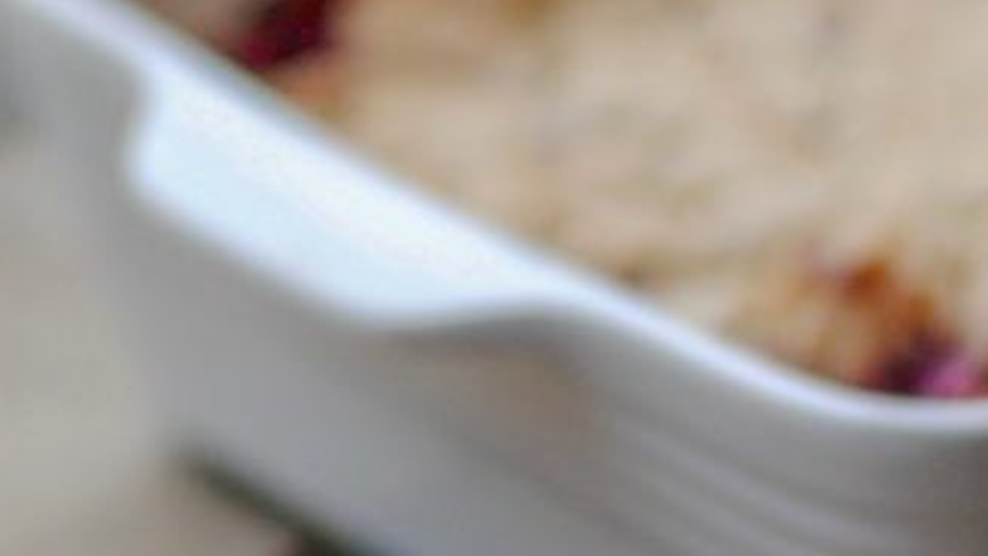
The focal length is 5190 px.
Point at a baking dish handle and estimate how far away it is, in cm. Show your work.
Pixel: (326, 223)
Edges: (132, 138), (576, 308)
Size in pixels = sqrt((576 - 132)^2 + (308 - 138)^2) = 475 px
True size: about 6.5 cm
Depth = focal length * true size / size in pixels = 5190 * 6.5 / 475 = 71.0 cm
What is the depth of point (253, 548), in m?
0.784
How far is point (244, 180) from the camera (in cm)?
72.4
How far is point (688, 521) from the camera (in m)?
0.685
